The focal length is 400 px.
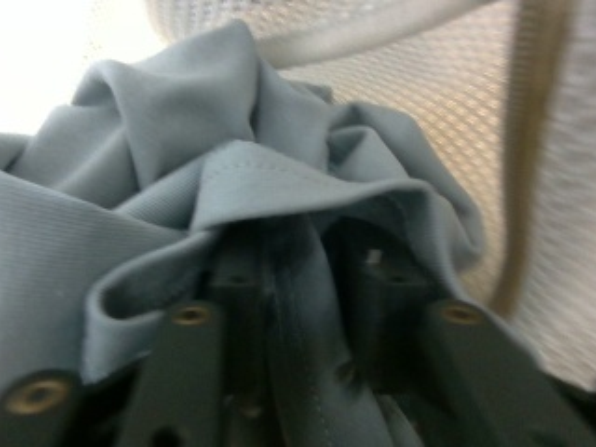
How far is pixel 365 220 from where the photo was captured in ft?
0.30

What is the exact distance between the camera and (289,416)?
8.6 cm

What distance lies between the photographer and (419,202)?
9.3cm

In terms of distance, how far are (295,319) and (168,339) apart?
3.2cm

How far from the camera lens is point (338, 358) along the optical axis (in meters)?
0.09

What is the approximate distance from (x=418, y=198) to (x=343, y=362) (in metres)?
0.04

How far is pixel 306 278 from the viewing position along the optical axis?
0.284ft

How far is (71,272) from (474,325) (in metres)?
0.08

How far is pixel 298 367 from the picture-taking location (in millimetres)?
86

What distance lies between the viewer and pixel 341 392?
0.09 metres

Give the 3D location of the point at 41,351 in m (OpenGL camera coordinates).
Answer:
(-0.056, -0.028, -0.084)

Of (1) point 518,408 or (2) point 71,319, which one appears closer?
(1) point 518,408

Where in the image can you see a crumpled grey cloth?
(153, 187)

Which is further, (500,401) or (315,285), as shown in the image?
(315,285)

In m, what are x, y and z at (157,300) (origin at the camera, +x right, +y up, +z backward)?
(-0.030, -0.017, -0.085)

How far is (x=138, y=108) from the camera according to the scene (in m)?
0.10

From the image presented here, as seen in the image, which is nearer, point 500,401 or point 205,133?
point 500,401
